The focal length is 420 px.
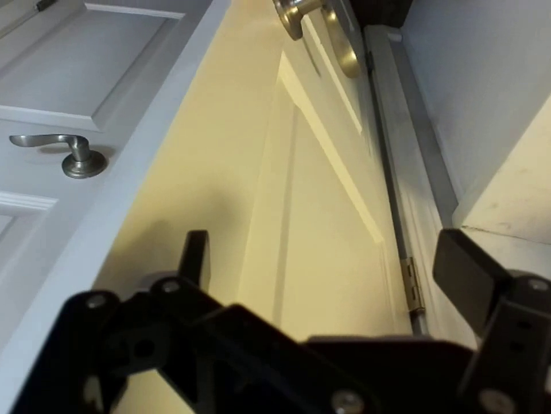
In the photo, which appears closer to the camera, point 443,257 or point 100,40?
point 443,257

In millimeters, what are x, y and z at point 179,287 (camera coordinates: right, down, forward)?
(-26, 22, 113)

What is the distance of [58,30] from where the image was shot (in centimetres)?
96.5

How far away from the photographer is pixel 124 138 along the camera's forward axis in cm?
70.7

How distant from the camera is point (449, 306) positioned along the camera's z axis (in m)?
0.583

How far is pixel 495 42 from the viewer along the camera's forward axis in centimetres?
74.8

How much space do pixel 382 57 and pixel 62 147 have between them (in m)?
0.898

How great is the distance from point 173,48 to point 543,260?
0.865 m

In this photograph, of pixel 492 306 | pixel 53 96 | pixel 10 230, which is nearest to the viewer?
pixel 492 306

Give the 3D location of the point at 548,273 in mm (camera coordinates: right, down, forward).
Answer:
(418, 102, 678)

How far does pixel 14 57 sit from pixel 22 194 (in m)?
0.436

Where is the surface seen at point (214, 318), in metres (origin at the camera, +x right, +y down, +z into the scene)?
(-0.014, 0.025, 0.094)

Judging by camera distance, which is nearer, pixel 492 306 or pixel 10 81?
pixel 492 306

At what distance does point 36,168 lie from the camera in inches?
24.36

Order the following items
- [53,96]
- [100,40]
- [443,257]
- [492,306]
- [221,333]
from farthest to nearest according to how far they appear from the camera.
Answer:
1. [100,40]
2. [53,96]
3. [443,257]
4. [492,306]
5. [221,333]

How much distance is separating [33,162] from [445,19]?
939 millimetres

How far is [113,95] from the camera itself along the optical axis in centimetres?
80.2

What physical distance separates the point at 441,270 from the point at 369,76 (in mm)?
1064

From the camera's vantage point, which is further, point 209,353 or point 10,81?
point 10,81

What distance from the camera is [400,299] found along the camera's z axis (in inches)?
21.78

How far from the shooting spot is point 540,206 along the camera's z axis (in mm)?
680

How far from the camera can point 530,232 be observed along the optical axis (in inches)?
28.08

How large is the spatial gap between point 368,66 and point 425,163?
1.491 ft
